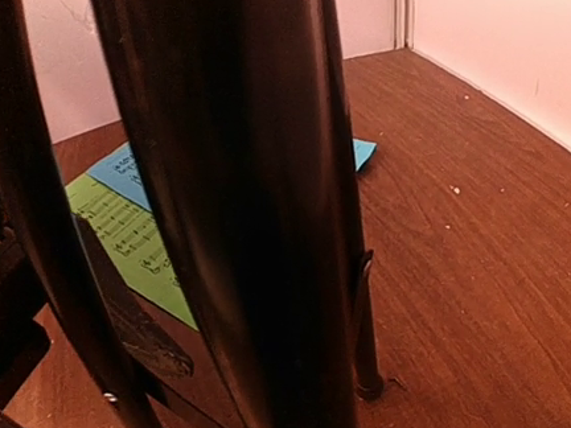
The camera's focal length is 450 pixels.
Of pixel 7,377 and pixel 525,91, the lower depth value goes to pixel 7,377.
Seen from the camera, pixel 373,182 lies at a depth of 43.5 cm.
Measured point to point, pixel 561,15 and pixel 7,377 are 60.0 cm apart.
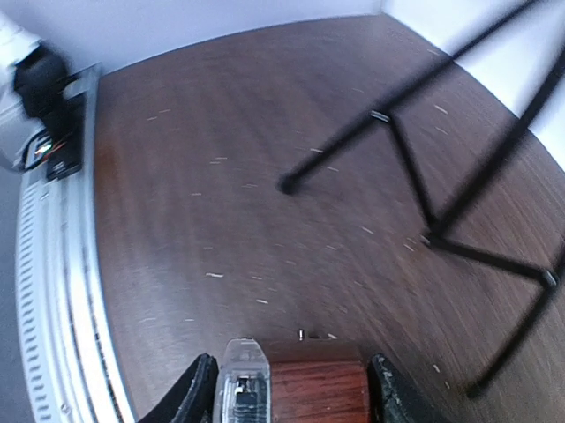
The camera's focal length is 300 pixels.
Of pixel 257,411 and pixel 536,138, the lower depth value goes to pixel 257,411.
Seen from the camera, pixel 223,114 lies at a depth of 40.1 cm.
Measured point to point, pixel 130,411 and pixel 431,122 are 52.1 cm apart.
